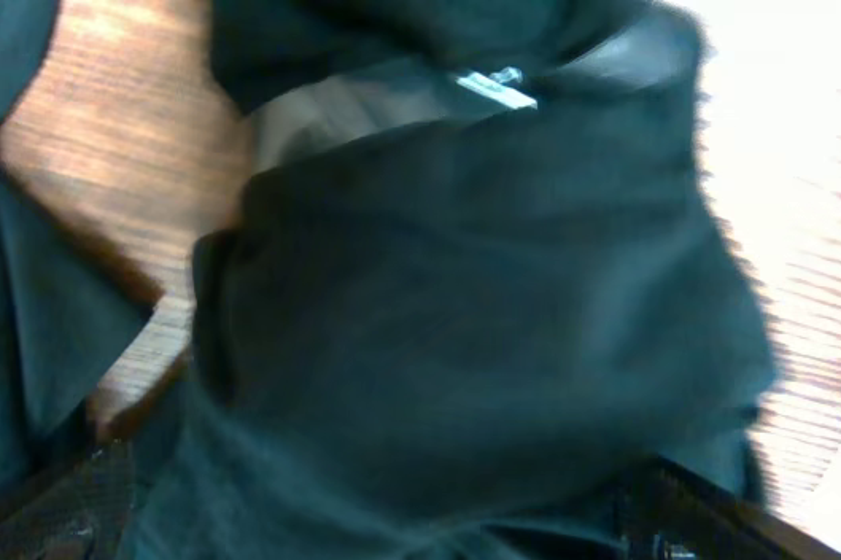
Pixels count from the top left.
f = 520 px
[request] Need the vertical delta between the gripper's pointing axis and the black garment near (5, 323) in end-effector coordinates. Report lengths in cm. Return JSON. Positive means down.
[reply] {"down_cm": -1.4}
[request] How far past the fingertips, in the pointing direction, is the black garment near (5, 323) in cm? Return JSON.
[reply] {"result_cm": 3.0}
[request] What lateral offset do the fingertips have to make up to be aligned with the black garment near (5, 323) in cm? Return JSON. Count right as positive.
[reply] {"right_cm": -8.5}
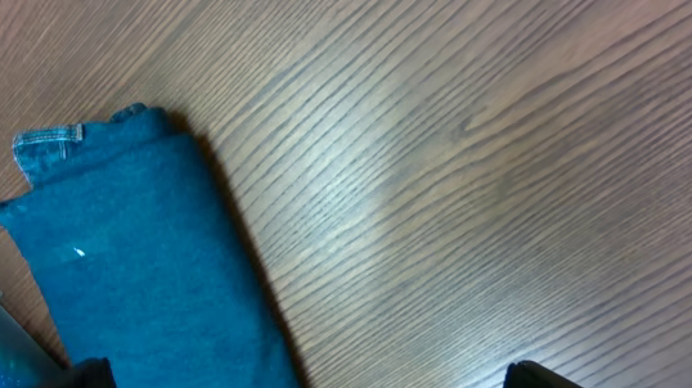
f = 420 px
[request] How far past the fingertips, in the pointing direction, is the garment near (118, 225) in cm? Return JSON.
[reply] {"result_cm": 21.1}
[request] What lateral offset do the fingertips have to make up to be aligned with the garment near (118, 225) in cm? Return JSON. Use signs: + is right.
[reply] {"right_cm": -14.2}
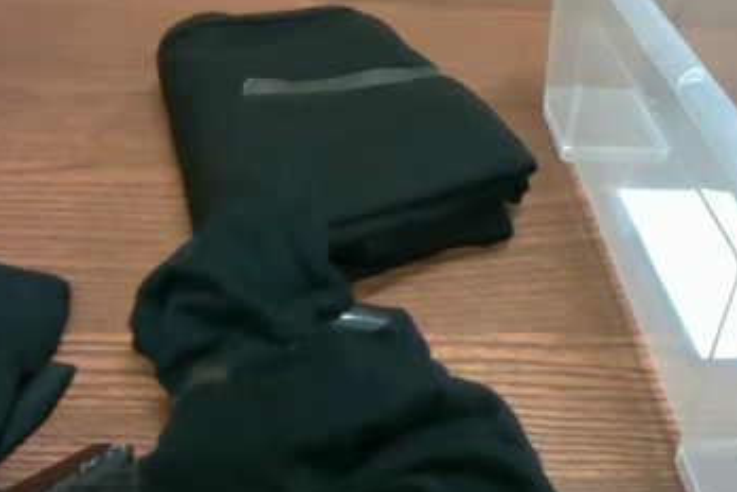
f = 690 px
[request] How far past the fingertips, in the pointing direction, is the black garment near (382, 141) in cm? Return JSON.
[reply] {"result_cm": 25.3}
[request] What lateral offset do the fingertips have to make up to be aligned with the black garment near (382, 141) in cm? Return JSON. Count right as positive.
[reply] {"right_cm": -4.1}
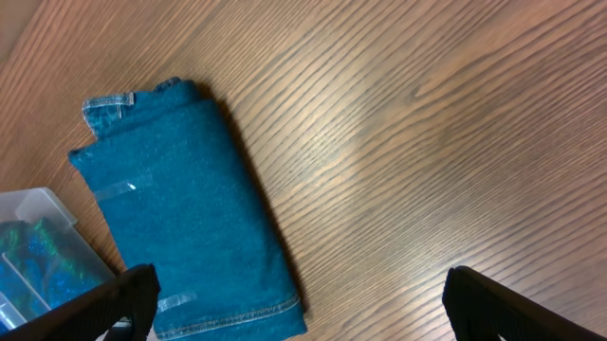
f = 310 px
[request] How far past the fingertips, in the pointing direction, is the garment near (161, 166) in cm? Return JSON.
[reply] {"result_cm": 21.1}
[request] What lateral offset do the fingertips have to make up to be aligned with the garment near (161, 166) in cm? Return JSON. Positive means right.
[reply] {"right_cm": -14.2}
